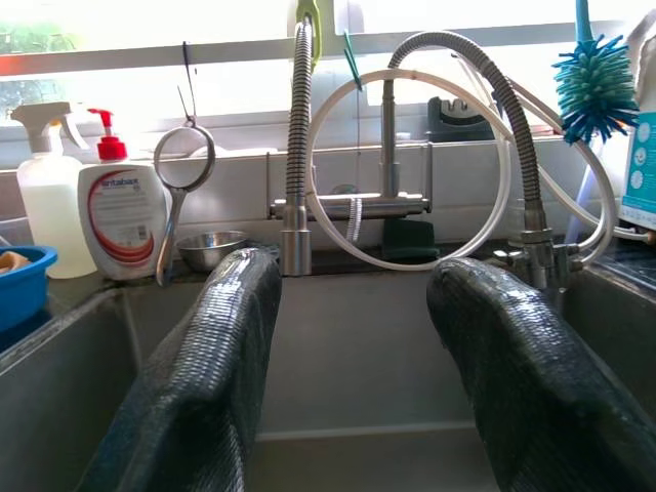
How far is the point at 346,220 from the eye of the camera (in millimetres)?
477

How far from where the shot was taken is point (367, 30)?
566mm

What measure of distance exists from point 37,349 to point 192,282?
0.169 meters

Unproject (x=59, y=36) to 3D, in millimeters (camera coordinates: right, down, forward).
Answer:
(-382, -289, 569)

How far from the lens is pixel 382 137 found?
46.4cm

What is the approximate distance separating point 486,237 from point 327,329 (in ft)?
0.718

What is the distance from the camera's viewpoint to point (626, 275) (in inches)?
15.49

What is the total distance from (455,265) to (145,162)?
46.4 centimetres

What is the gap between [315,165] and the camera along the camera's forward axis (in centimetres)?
50.1

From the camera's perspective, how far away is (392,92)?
0.452 m

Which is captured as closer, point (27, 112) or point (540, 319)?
point (540, 319)

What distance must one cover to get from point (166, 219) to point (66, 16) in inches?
13.45

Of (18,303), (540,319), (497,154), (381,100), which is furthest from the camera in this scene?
(497,154)

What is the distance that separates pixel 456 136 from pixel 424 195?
11.9 centimetres

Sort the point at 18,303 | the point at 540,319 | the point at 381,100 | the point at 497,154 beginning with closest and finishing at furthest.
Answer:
the point at 540,319, the point at 18,303, the point at 381,100, the point at 497,154

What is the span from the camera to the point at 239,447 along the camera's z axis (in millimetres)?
64

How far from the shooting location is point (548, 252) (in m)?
0.351

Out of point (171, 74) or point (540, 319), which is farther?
point (171, 74)

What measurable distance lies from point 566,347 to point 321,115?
1.390 ft

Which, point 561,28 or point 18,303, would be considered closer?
point 18,303

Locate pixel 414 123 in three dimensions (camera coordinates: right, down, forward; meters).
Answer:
(0.115, -0.167, 0.572)

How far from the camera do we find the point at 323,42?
481 millimetres

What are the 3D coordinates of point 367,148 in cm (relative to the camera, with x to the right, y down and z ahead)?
(4.2, -11.5, 49.4)
